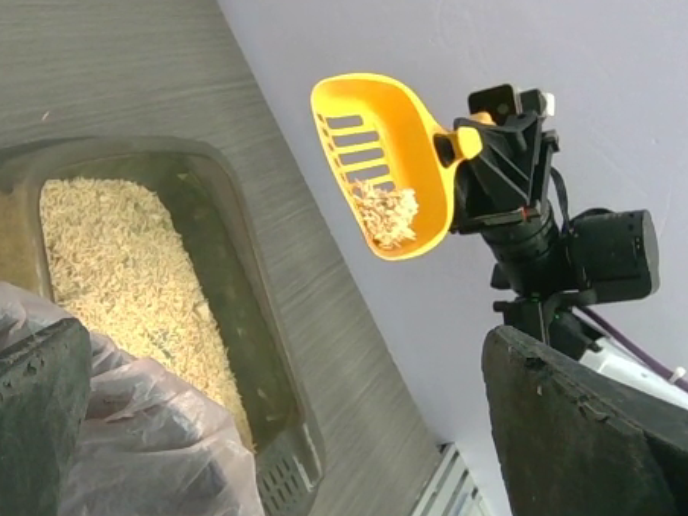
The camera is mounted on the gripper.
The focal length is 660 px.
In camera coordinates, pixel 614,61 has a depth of 70 cm.
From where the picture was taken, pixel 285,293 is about 74 cm away.
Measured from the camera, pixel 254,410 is 61 cm away.
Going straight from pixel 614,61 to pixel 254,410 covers 51 cm.
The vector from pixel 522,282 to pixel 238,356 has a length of 26 cm.
